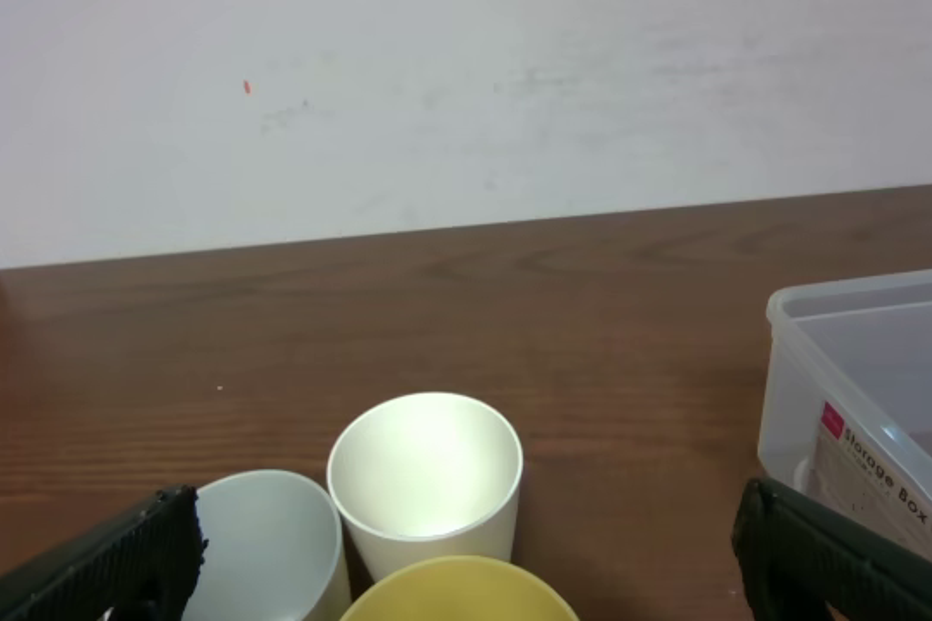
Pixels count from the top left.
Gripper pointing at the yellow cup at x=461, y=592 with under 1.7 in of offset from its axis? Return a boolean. false
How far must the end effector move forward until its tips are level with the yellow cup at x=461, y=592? around 5.3 cm
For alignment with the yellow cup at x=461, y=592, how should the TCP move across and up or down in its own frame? right 0.2 cm; down 9.1 cm
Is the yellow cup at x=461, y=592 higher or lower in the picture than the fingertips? lower
